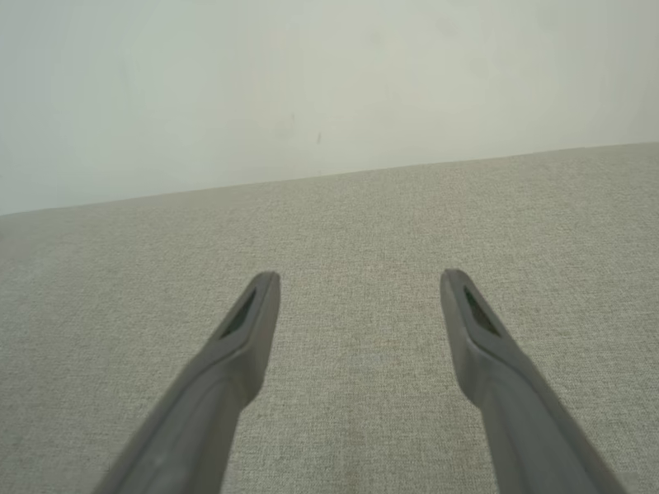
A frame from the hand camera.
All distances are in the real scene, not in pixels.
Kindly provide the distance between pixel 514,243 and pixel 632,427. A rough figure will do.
15 cm
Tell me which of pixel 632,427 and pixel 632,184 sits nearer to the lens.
pixel 632,427
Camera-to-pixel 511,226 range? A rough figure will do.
31 cm
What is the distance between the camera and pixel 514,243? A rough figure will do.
29 cm
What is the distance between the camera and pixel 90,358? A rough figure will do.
28 cm
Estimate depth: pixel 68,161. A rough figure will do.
74 cm
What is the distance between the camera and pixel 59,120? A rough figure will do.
70 cm
